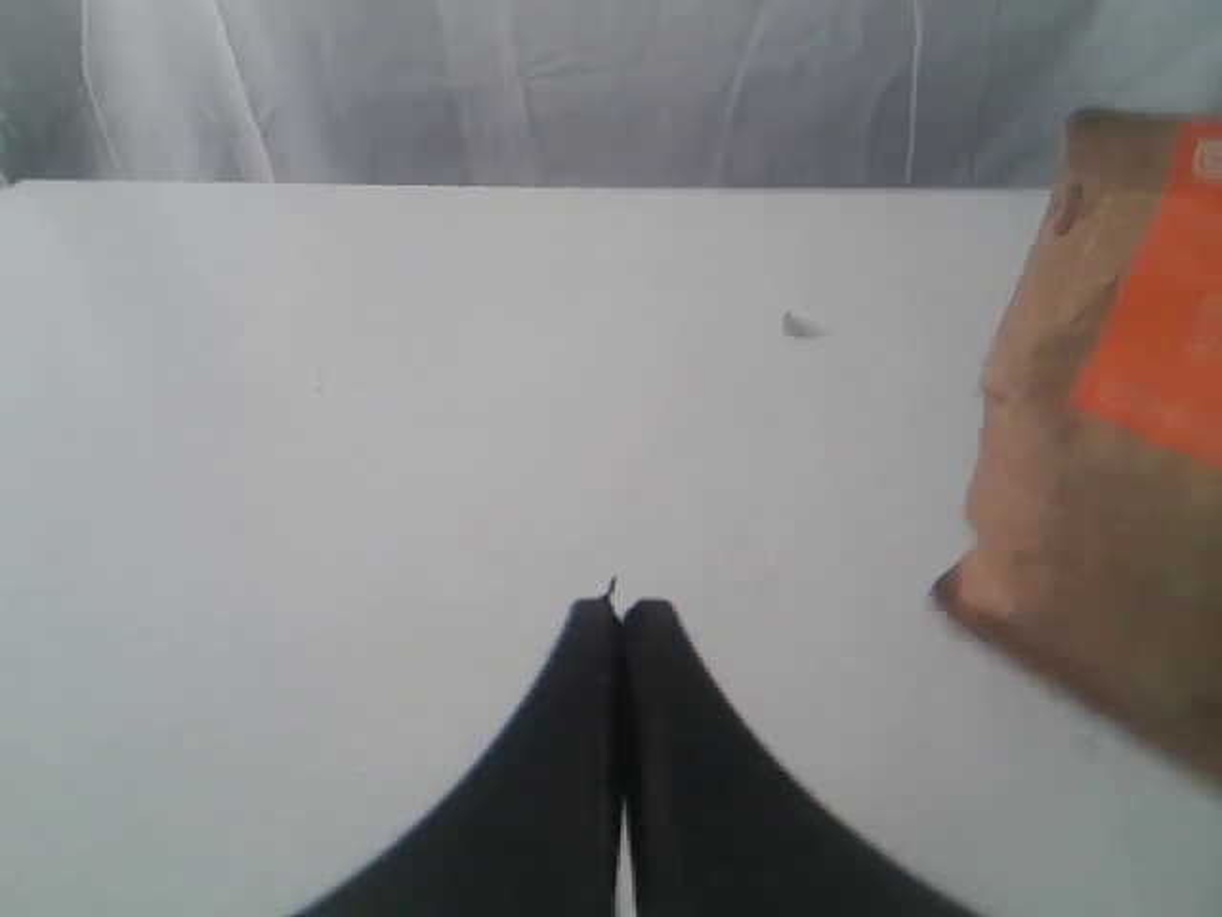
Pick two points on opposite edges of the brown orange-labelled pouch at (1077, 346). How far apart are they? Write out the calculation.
True size ≈ 18.4 cm
Edges: (1077, 115), (1077, 694)
Size in the image = 694 − 115 = 579 px
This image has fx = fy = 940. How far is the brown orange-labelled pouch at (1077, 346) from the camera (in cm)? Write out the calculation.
Distance from the camera = focal length × true size / size in the image = 940 × 18.4 / 579 = 29.9 cm
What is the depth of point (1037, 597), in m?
0.313
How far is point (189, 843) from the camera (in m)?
0.271
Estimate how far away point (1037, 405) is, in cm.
28.6
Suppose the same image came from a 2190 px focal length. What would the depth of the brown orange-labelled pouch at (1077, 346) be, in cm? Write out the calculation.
Distance from the camera = focal length × true size / size in the image = 2190 × 18.4 / 579 = 69.6 cm
